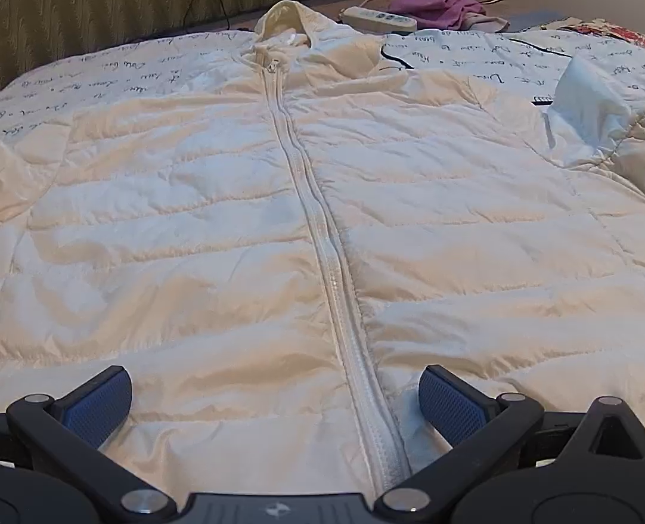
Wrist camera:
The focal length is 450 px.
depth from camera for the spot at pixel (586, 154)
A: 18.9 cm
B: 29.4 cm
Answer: B: 29.4 cm
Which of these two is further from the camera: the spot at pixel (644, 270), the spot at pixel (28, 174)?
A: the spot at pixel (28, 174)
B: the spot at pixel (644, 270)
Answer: A: the spot at pixel (28, 174)
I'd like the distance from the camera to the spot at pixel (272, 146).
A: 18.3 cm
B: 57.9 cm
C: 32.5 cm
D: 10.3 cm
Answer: C: 32.5 cm
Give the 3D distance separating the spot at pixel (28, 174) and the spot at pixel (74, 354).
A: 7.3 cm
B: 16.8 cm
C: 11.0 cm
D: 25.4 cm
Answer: B: 16.8 cm
